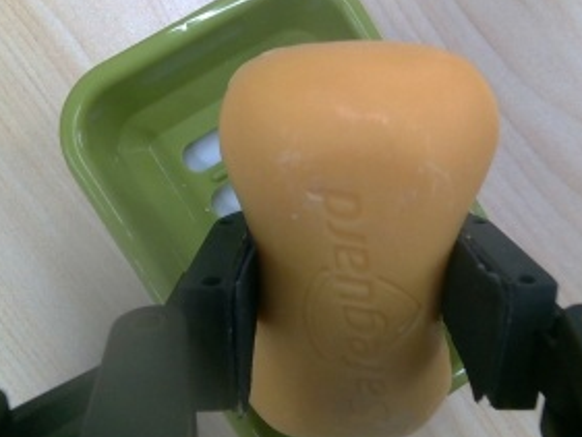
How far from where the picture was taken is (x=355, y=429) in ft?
0.298

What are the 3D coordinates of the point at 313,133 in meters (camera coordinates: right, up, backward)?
(0.004, 0.013, -0.069)

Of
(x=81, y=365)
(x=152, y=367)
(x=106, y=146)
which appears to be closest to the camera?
(x=152, y=367)

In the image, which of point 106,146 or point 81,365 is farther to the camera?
point 81,365

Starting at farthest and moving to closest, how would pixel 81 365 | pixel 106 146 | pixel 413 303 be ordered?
pixel 81 365 > pixel 106 146 > pixel 413 303

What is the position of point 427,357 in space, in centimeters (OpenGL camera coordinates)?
(2.7, -2.7, -8.7)

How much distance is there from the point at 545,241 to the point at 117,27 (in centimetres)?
17.5

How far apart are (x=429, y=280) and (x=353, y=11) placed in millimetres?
81

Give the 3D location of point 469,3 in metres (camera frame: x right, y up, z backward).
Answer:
(0.067, 0.081, -0.166)

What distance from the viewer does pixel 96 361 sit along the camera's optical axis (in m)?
0.154

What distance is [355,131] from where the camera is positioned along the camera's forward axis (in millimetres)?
68

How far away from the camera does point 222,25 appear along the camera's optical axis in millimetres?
129

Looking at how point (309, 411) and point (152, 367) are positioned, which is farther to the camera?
point (309, 411)

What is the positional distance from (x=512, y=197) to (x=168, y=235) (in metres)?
0.125

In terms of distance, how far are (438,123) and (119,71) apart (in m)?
0.089

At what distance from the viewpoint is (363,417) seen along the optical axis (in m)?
0.090

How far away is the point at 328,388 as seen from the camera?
0.087 metres

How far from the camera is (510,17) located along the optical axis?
168mm

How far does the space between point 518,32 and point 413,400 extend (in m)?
0.148

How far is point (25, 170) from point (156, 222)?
5.6 centimetres

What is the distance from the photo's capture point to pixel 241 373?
0.075 meters

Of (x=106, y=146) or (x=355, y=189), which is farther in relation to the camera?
(x=106, y=146)

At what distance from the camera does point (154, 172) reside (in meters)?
0.144
